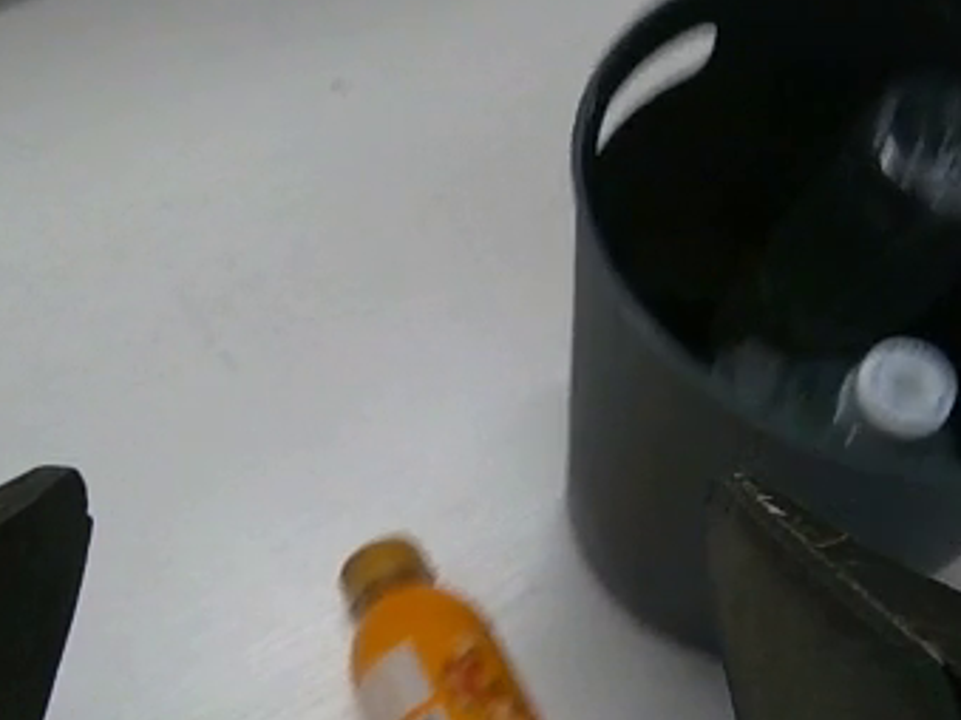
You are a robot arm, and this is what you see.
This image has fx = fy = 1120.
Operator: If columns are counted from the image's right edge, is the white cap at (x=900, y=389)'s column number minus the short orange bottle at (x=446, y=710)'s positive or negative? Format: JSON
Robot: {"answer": "negative"}
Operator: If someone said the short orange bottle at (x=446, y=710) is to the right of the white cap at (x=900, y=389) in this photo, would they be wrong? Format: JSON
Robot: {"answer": "yes"}
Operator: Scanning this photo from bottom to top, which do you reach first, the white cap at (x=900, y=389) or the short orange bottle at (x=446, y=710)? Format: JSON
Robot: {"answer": "the short orange bottle"}
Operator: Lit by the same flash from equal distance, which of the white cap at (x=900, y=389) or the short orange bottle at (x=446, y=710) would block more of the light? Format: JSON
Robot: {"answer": "the short orange bottle"}
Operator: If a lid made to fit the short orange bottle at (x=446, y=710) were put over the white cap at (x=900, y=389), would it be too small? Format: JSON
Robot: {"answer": "no"}
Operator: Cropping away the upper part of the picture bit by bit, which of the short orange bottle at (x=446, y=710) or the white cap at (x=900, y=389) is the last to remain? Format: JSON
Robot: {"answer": "the short orange bottle"}
